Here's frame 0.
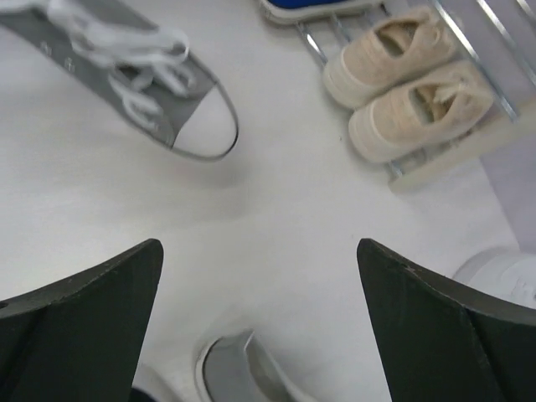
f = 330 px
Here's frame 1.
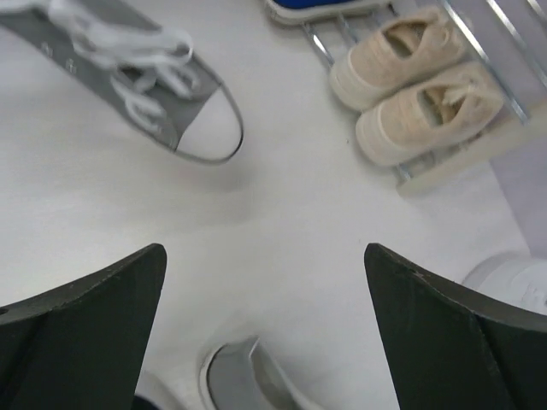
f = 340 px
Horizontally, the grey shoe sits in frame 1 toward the left.
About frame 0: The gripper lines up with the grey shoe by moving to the left.
